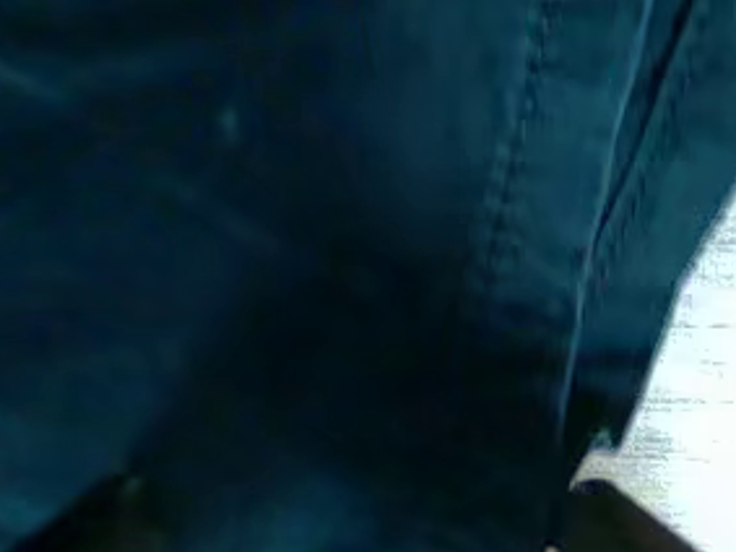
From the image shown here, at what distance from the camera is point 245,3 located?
0.092 meters

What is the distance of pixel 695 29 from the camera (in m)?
0.092

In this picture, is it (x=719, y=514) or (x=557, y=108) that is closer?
(x=557, y=108)

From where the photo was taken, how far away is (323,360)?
0.106m

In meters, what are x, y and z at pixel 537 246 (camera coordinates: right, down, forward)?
(0.019, -0.004, 0.098)

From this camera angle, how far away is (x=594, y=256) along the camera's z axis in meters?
0.100

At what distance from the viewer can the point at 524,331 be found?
0.102m

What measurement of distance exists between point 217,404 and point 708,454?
67mm

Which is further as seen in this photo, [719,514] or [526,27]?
[719,514]

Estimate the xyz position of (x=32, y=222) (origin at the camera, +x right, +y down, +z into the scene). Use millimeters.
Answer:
(-41, -7, 102)

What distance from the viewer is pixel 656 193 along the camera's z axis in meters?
0.099

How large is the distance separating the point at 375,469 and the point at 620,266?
0.039 metres

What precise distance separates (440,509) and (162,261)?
0.047 metres

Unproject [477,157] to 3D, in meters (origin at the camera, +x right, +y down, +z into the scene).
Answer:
(0.012, -0.013, 0.094)

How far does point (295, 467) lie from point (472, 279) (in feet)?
0.110

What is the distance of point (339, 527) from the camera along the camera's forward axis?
0.111 m

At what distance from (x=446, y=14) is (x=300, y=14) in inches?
0.64

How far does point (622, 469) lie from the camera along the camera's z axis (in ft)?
0.389

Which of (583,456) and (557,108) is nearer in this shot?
(557,108)

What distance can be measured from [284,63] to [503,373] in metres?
0.045

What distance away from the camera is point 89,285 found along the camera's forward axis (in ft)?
0.343
